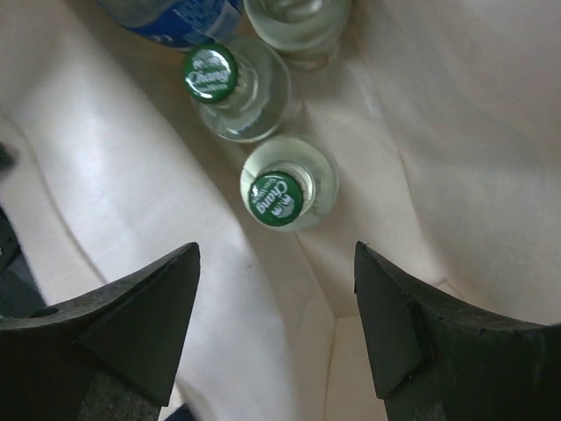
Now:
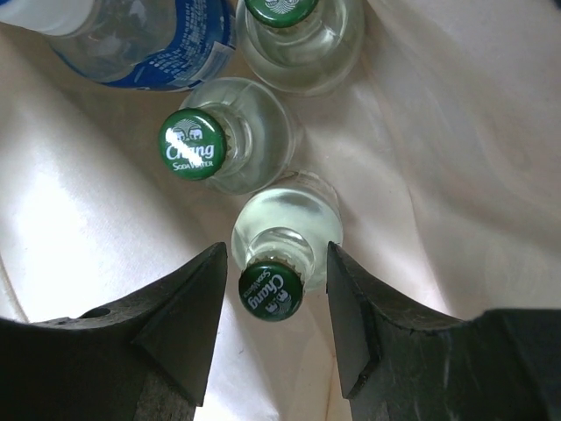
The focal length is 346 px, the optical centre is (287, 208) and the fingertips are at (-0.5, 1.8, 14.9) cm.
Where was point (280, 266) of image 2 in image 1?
[283, 175]
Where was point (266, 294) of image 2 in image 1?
[272, 199]
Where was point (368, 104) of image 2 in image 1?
[360, 77]
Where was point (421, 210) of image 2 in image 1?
[412, 172]
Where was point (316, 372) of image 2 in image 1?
[319, 327]
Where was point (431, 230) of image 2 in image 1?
[422, 189]
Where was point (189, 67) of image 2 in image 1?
[205, 19]
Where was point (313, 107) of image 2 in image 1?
[311, 82]
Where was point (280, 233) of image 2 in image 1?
[282, 163]
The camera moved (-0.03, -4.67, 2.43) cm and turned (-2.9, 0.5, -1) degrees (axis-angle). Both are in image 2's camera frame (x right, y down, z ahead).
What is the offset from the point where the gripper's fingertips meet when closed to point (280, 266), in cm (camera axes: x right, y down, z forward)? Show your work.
Same point in image 1: (283, 175)
Lens distortion: small
With the camera's turn undone = (283, 175) rotated by (2.9, -0.5, 1) degrees = (281, 157)
Parallax in y = 157 - 266 = -109 px
Pixels from centre = 157 - 208 = -51 px
Depth = (focal length * move down - pixels from centre * move ahead) / parallax = (346 * (-4.67) - (-51) * 2.43) / (-109) = (-1615.82 - (-123.93)) / (-109) = -1491.89 / (-109) = 13.7 cm
Right of the camera = (x - centre x) * depth / focal length = (280 - 287) * 13.7 / 346 = -0.3 cm
Down from the camera = (y - centre y) * depth / focal length = (266 - 208) * 13.7 / 346 = 2.3 cm
Offset = (right, down, depth) - fingertips = (-0.3, 2.3, 13.7) - (-0.5, 1.8, 14.9) = (0.2, 0.5, -1.2) cm
Between the fingers? yes
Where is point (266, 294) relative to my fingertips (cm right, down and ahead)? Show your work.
Same point in image 1: (272, 199)
Lens distortion: small
With the camera's turn undone = (272, 199) rotated by (2.9, -0.5, 1) degrees = (269, 181)
Parallax in y = 181 - 294 = -113 px
Pixels from centre = 181 - 208 = -27 px
Depth = (focal length * move down - pixels from centre * move ahead) / parallax = (346 * (-4.67) - (-27) * 2.43) / (-113) = (-1615.82 - (-65.61)) / (-113) = -1550.21 / (-113) = 13.7 cm
Right of the camera = (x - centre x) * depth / focal length = (266 - 287) * 13.7 / 346 = -0.8 cm
Down from the camera = (y - centre y) * depth / focal length = (294 - 208) * 13.7 / 346 = 3.4 cm
Offset = (right, down, depth) - fingertips = (-0.8, 3.4, 13.7) - (-0.5, 1.8, 14.9) = (-0.3, 1.6, -1.2) cm
Between the fingers? yes
